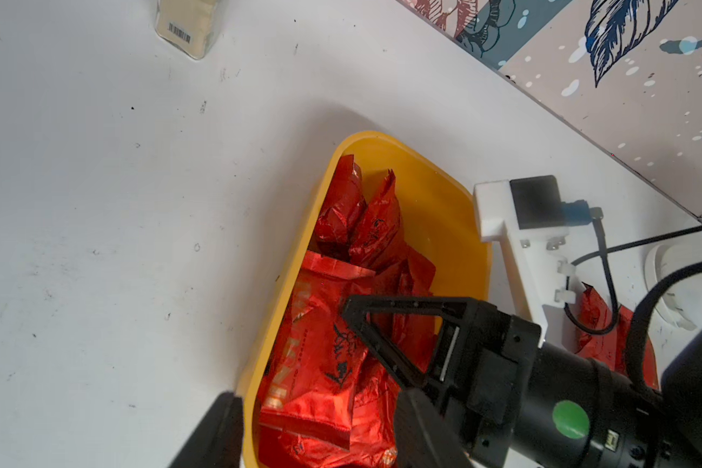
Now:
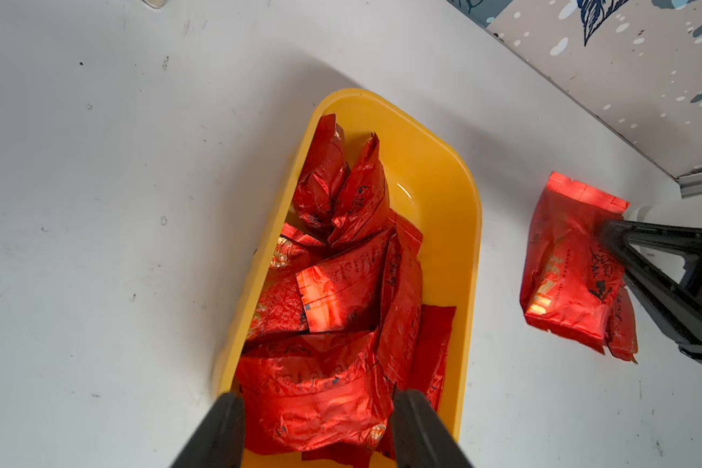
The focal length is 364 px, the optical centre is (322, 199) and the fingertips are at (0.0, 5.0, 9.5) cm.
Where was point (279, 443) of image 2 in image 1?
[296, 461]
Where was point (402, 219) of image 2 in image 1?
[414, 252]
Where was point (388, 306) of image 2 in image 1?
[399, 334]
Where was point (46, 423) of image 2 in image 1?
[88, 429]
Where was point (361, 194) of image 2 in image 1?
[377, 227]
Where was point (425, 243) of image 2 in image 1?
[437, 275]
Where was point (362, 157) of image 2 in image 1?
[378, 192]
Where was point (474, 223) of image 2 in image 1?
[484, 258]
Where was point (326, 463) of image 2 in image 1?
out of view
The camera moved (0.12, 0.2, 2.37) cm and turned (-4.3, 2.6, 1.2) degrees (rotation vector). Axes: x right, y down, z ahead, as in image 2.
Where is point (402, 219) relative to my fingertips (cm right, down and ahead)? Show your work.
Same point in image 1: (414, 252)
Lens distortion: small
Corrected for the turn = (414, 252) rotated by (4.3, -2.6, -1.2) degrees = (397, 222)
Disparity in x = 397 - 402 = -5 px, too small to triangulate
Depth by eye ≈ 32.8 cm
Right of the camera = (x - centre x) · depth / focal length = (402 - 322) · 32.8 / 364 = 7.2 cm
Down from the camera = (y - centre y) · depth / focal length = (219 - 199) · 32.8 / 364 = 1.8 cm
From the fingertips = (right, down, depth) - fingertips = (7.2, 1.8, 32.8) - (0.0, 5.0, 9.5) = (7.2, -3.2, 23.3) cm
Would the fingertips close on that exact spot? no
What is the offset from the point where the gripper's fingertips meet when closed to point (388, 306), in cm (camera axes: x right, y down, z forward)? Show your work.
Same point in image 1: (399, 334)
Lens distortion: small
Corrected for the turn = (399, 334) rotated by (4.3, -2.6, -1.2) degrees = (383, 301)
Disparity in x = 383 - 388 = -5 px, too small to triangulate
Depth by eye ≈ 25.4 cm
Right of the camera ≈ 4.5 cm
Down from the camera ≈ 7.0 cm
From the fingertips = (right, down, depth) - fingertips = (4.5, 7.0, 25.4) - (0.0, 5.0, 9.5) = (4.5, 2.0, 15.9) cm
Would the fingertips close on that exact spot? no
